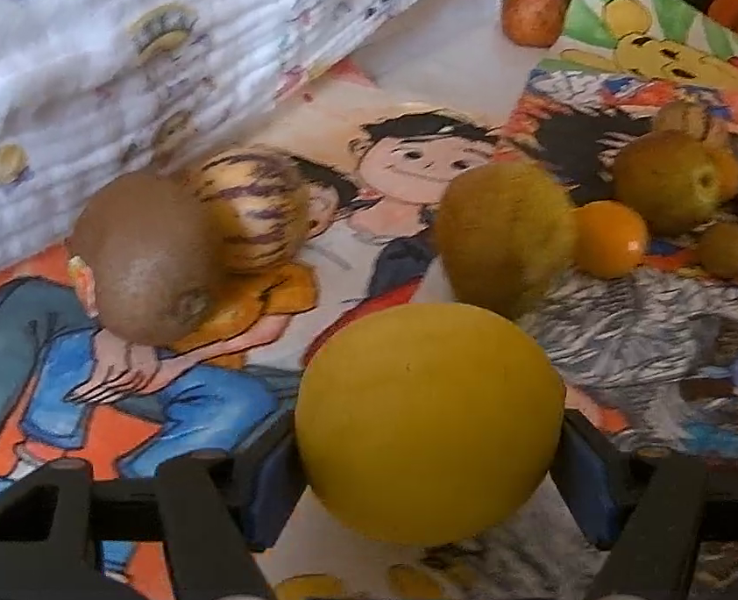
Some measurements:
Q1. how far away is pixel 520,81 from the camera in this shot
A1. 19.2 in

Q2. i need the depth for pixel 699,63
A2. 22.4 in

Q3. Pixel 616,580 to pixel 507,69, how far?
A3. 20.0 in

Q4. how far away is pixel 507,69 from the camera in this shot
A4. 20.1 in

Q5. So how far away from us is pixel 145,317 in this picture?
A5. 7.9 in

